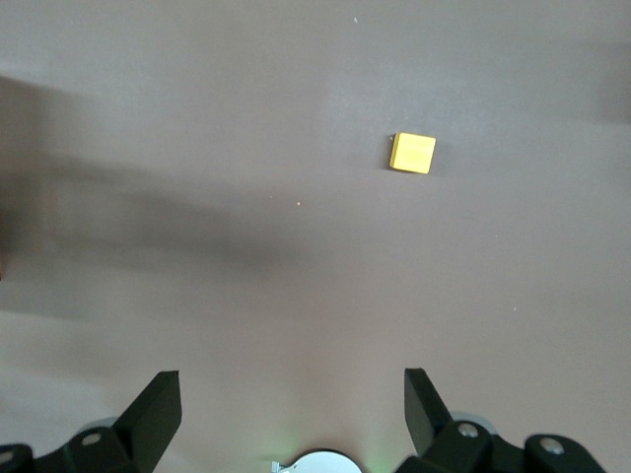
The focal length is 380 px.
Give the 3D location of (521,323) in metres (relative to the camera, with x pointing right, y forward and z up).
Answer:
(0.337, 0.628, -0.142)

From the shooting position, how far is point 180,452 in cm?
74.3

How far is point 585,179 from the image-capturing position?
56.7cm

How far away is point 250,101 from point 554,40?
17.24 inches

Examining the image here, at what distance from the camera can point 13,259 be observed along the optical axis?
666mm

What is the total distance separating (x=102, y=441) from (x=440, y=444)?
9.1cm

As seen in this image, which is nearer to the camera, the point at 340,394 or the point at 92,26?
the point at 92,26

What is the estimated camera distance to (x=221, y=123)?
585 millimetres

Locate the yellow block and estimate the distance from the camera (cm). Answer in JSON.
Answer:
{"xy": [411, 154], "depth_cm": 53.6}

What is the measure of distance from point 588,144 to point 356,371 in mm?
510

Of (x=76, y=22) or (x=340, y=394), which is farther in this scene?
(x=340, y=394)

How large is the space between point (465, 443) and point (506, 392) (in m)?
0.669

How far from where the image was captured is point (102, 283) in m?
0.664

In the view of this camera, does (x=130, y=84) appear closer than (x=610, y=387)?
Yes

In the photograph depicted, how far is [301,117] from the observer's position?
0.575 m

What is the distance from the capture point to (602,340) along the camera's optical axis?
62.5 centimetres

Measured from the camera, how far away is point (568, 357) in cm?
63.7

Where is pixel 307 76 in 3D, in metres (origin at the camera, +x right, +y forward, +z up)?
(-0.016, 0.560, 0.238)
